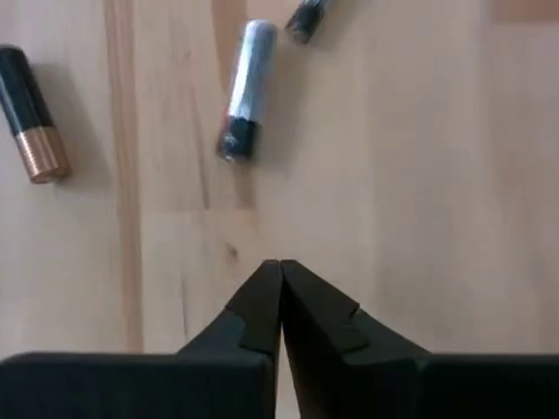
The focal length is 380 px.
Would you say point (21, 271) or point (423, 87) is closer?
point (21, 271)

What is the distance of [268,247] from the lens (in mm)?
139

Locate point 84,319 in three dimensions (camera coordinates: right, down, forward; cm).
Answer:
(-7.0, 4.0, 13.0)

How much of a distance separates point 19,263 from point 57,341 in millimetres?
31

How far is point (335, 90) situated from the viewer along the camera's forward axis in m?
0.145

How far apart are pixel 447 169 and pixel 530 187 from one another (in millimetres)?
33

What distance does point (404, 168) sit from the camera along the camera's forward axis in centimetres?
14.6

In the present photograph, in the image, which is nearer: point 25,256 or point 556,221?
point 25,256

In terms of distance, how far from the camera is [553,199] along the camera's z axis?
152mm

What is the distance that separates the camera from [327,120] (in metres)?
0.144

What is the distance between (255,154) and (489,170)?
0.089 meters

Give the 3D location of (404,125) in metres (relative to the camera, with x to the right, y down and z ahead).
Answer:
(0.047, -0.032, 0.147)

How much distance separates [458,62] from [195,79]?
101 millimetres

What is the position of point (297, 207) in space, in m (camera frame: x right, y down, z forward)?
(0.006, -0.001, 0.141)

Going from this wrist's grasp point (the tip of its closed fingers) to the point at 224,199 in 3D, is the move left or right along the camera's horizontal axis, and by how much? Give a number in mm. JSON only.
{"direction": "left", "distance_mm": 22}

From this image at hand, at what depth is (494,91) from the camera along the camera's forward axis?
0.498 feet

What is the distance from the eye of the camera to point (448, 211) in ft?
0.482

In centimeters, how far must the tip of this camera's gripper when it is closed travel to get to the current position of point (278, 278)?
2.0

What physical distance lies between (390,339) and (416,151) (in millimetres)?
99

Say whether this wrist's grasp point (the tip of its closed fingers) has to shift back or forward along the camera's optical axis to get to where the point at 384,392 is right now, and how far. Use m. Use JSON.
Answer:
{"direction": "back", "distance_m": 0.064}

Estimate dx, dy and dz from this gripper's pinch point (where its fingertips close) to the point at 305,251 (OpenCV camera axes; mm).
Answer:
(8, -4, 30)

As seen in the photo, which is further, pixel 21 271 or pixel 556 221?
pixel 556 221

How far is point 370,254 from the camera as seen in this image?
143 millimetres

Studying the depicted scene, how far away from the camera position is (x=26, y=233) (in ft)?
0.422

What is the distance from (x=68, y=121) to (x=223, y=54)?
2.47 inches
